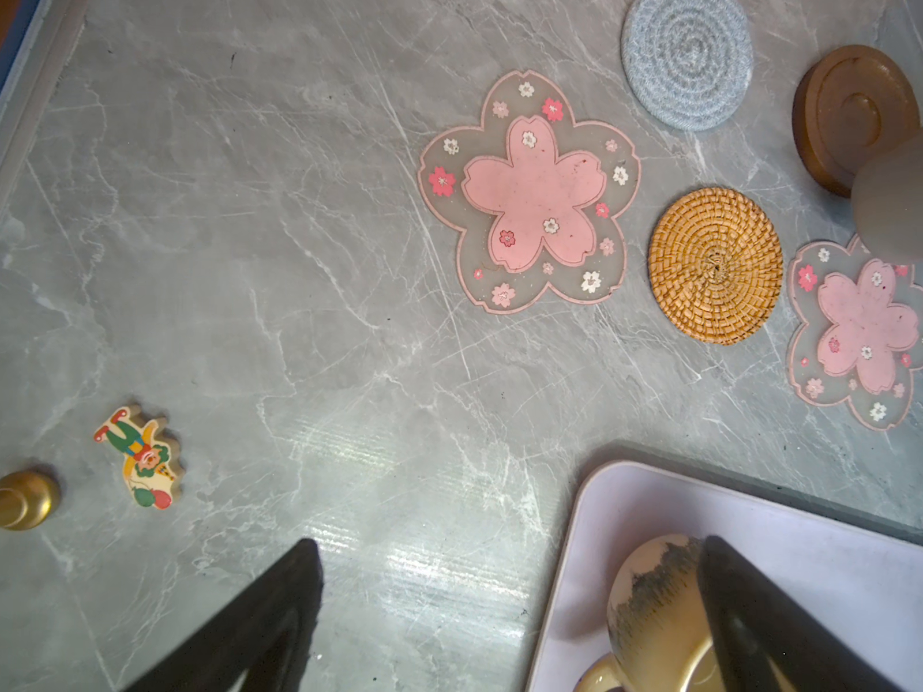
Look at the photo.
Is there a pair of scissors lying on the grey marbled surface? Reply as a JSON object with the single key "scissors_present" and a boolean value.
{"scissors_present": false}
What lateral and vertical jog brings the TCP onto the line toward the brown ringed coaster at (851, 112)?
right by 26.7 centimeters, up by 10.0 centimeters
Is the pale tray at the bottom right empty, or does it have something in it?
The tray has something in it.
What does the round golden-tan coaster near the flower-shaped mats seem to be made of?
Woven wicker or rattan
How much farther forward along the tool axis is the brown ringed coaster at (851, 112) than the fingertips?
~28.5 centimeters
